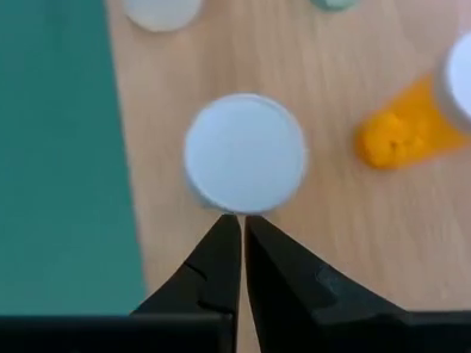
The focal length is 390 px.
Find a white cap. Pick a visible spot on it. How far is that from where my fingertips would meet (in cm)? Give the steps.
Where the fingertips would meet: at (249, 236), depth ~ 10.9 cm
White cap: at (245, 141), depth ~ 8.3 cm
Forward = object depth - fingertip depth = 8.3 - 10.9 = -2.6 cm
Right of the fingertips ~ -0.3 cm
Down from the fingertips ~ -2.5 cm
Total distance = sqrt(forward**2 + right**2 + down**2) = sqrt((-2.6)**2 + (-0.3)**2 + (-2.5)**2) = 3.6 cm
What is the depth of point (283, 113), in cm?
8.4
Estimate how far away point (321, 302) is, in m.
0.06
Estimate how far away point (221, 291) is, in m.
0.07
